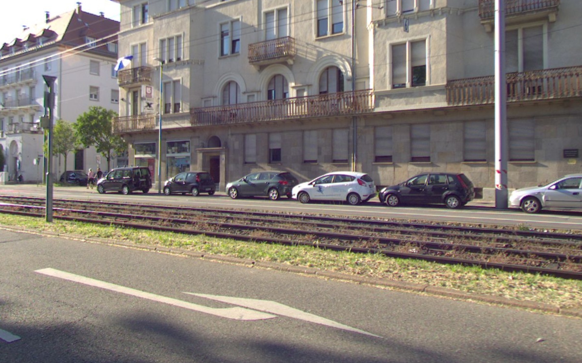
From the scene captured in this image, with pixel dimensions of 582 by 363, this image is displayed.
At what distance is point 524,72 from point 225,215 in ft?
52.5

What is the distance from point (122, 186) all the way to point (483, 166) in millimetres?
21672

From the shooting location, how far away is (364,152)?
88.5ft

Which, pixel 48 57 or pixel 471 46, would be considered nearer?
pixel 471 46

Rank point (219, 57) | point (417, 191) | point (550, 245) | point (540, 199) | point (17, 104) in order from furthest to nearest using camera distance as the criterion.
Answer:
point (17, 104)
point (219, 57)
point (417, 191)
point (540, 199)
point (550, 245)

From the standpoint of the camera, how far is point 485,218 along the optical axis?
15.4 meters

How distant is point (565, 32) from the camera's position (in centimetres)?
2176

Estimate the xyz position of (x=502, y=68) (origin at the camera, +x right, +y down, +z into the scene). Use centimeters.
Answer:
(834, -439, 1989)

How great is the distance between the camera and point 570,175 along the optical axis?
18.1 meters

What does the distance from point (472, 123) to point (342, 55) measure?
7907 mm

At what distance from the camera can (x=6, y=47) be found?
6326cm

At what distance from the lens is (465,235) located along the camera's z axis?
33.7 ft

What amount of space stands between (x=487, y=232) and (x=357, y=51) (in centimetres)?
1745

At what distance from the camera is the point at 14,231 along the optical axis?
33.2ft

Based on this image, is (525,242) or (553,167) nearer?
(525,242)

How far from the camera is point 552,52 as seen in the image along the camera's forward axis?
72.2 feet

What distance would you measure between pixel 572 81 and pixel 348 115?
411 inches

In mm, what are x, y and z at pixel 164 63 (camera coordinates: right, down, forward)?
(-9202, -8389, 34341)

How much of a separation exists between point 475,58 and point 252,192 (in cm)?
1265

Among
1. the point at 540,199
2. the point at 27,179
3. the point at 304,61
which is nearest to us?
the point at 540,199

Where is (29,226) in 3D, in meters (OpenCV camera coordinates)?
(-5.91, 0.99, 10.56)

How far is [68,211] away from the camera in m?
15.6
